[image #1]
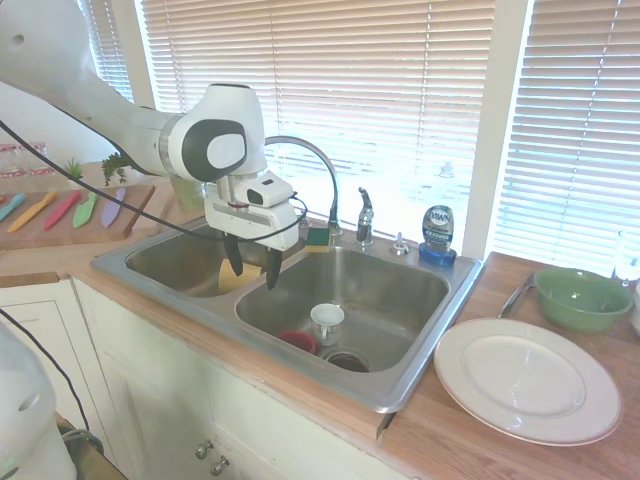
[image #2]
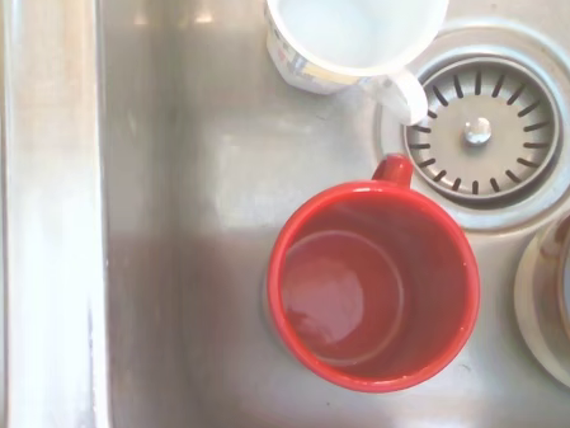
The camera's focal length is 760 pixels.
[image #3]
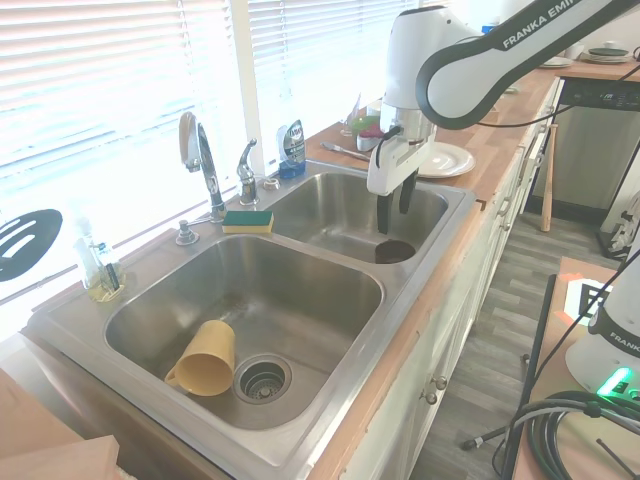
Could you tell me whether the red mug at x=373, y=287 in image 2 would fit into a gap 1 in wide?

no

